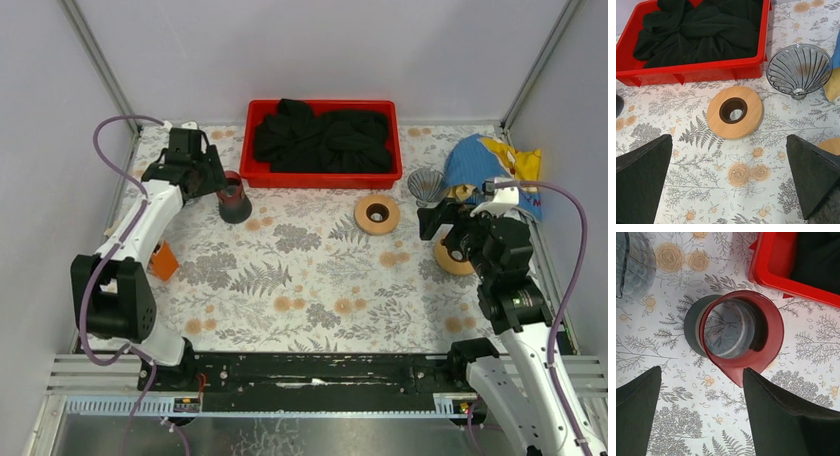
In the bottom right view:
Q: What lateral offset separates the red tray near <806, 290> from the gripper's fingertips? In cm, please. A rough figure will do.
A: 12 cm to the right
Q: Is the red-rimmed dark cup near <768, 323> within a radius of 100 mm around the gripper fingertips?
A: Yep
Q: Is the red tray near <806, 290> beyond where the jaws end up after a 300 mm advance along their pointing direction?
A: Nope
